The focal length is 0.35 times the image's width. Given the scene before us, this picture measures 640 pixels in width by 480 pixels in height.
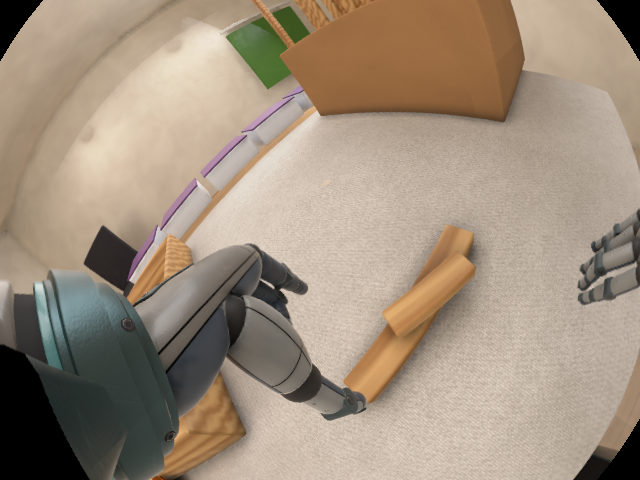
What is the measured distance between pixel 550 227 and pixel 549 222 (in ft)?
0.03

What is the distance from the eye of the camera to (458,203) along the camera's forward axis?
0.34 metres

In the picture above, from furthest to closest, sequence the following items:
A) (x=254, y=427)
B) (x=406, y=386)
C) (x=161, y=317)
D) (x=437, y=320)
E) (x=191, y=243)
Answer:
(x=191, y=243)
(x=254, y=427)
(x=437, y=320)
(x=406, y=386)
(x=161, y=317)

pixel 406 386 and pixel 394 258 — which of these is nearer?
pixel 406 386

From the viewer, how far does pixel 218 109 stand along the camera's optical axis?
6.410 ft

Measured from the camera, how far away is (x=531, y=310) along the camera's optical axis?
0.606ft

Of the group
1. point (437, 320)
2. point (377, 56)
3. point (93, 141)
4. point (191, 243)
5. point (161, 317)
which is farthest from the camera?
point (93, 141)

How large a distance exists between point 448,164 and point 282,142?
2.798ft

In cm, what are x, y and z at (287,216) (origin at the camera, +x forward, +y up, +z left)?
(59.5, 6.4, 8.9)

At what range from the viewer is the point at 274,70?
6.468 feet

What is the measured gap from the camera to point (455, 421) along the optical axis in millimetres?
166

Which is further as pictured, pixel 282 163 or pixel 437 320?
pixel 282 163

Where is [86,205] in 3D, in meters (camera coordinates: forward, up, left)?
(1.421, 0.379, 2.562)

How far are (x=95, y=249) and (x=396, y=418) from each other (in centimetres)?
245.9

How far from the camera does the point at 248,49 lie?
1696 mm

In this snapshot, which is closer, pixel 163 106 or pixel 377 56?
pixel 377 56

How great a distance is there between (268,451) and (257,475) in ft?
0.21

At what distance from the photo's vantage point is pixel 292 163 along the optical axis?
2.611 feet

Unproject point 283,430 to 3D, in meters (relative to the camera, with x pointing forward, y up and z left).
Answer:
(0.260, -0.308, 0.059)

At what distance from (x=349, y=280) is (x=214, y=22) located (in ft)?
9.72

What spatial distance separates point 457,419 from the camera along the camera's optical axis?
0.17 meters

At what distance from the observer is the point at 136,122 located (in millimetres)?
1487

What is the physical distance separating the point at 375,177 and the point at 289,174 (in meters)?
0.36
